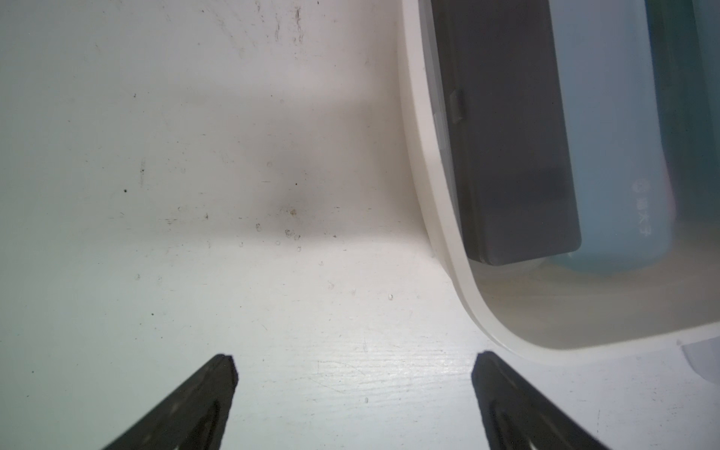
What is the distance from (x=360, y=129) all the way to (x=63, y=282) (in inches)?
9.13

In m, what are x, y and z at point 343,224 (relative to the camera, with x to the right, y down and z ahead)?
(-0.010, 0.002, 0.195)

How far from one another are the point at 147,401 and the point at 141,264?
0.296 ft

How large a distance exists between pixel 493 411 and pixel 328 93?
200 mm

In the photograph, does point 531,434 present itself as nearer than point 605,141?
Yes

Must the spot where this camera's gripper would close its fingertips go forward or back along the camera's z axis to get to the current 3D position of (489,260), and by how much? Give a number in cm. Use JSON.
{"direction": "forward", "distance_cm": 6.4}

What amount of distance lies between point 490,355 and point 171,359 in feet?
0.680

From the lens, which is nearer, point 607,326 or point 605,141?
point 607,326

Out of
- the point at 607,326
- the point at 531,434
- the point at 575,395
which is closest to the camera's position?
the point at 531,434

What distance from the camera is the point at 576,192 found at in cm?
18.0

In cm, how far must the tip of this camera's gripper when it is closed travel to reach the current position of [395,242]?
11.4

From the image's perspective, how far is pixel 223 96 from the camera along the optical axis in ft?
0.611

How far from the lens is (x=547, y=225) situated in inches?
6.48

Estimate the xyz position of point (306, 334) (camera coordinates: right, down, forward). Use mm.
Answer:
(-38, 80, 191)

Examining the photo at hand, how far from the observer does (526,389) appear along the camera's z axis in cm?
7.2

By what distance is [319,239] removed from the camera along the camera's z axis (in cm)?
19.3

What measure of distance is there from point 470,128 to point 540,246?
85mm

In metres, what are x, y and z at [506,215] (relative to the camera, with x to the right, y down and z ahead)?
(0.096, -0.004, 0.161)

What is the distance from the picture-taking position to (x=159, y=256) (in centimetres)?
18.0

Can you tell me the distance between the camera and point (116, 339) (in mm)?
176

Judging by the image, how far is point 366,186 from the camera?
197mm

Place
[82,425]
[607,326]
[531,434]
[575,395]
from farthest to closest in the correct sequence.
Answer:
1. [575,395]
2. [82,425]
3. [607,326]
4. [531,434]

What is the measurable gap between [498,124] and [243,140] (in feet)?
0.579

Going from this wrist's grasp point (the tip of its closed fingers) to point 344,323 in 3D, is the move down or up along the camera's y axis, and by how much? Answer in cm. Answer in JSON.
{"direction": "down", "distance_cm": 2.3}

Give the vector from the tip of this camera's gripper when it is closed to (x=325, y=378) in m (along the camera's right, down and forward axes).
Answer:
(-0.024, 0.061, 0.097)

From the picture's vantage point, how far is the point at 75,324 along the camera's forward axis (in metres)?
0.173
